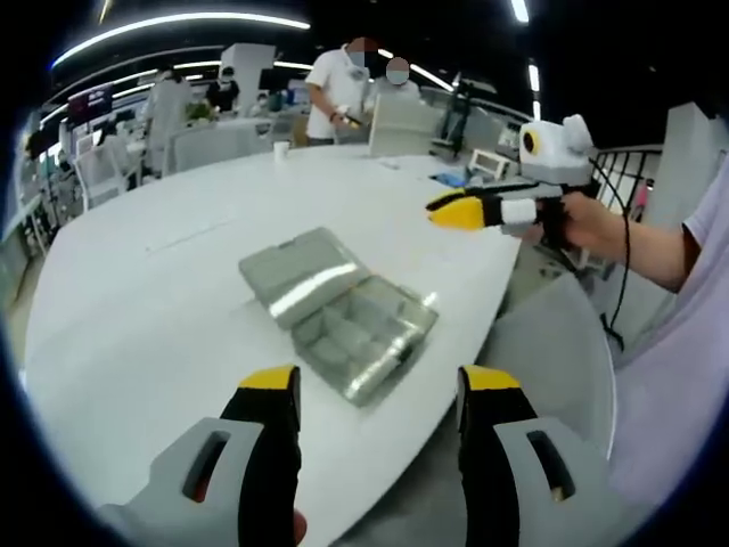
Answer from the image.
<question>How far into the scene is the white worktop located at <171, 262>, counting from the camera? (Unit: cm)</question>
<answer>Around 34.9 cm</answer>
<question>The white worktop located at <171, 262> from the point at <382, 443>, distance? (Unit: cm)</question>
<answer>Around 47.0 cm</answer>
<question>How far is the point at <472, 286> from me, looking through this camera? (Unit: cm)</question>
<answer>Around 46.2 cm</answer>
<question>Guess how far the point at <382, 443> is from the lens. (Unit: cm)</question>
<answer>Around 20.9 cm</answer>
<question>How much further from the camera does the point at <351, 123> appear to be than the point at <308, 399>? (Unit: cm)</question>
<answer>Around 108.1 cm</answer>
